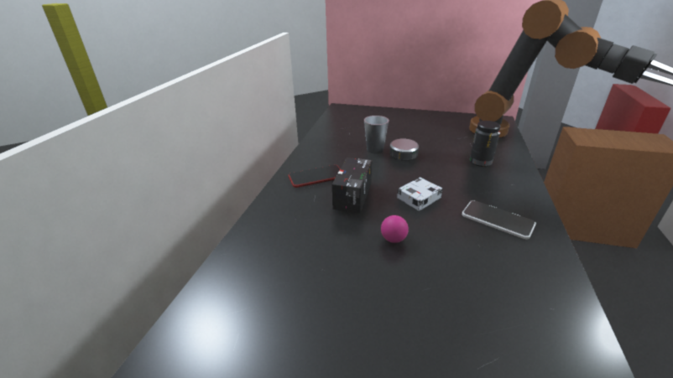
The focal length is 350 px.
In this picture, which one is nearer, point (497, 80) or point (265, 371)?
point (265, 371)

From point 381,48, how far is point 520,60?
0.494 meters

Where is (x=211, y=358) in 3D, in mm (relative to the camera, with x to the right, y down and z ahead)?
(-182, 249, 523)

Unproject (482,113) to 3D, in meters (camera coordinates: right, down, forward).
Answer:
(0.480, -0.246, 1.122)

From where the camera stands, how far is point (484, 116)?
44.18 inches

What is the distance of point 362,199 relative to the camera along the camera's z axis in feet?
2.688

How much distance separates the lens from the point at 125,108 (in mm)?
676

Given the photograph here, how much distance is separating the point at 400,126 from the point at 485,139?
36.3 centimetres

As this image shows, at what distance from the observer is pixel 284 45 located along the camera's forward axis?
1.348m

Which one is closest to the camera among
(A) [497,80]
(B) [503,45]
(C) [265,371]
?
(C) [265,371]

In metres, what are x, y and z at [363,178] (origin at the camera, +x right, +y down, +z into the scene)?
(0.065, -0.025, 0.806)

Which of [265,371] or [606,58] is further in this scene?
[606,58]

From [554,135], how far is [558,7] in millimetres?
1645

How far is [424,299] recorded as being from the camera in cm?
60.0

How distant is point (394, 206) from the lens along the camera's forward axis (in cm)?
83.0

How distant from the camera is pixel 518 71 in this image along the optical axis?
102.0cm

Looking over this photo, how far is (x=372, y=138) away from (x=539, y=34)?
533 mm

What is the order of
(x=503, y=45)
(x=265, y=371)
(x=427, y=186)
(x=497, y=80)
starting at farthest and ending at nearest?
(x=503, y=45) → (x=497, y=80) → (x=427, y=186) → (x=265, y=371)

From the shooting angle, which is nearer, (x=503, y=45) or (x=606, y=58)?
(x=606, y=58)

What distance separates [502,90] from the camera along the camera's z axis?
3.504ft

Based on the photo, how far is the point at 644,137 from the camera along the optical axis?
62.38 inches

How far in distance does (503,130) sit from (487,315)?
74.5 cm

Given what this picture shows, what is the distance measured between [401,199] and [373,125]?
266mm
